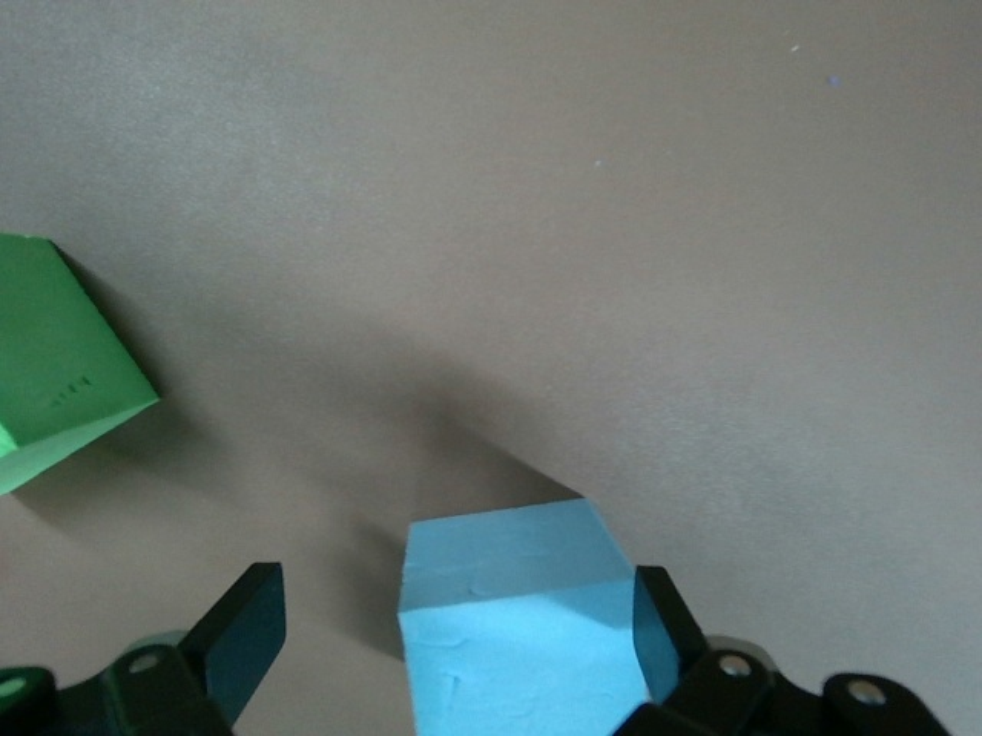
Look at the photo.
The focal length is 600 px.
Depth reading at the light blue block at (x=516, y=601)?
14.6 centimetres

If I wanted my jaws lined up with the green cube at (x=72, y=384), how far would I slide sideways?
10.1 centimetres to the left

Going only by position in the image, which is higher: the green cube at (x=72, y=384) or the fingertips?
the green cube at (x=72, y=384)

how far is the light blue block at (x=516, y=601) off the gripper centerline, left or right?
1.5 centimetres to the right

